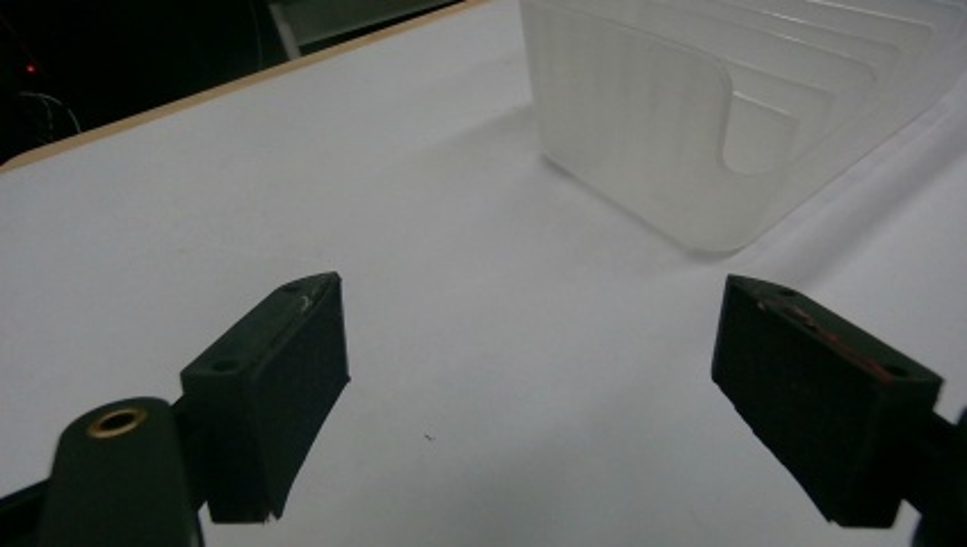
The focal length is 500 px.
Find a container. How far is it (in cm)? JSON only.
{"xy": [651, 126], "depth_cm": 20.9}
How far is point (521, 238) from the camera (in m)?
0.251
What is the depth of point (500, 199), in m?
0.274
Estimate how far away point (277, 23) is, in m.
1.482
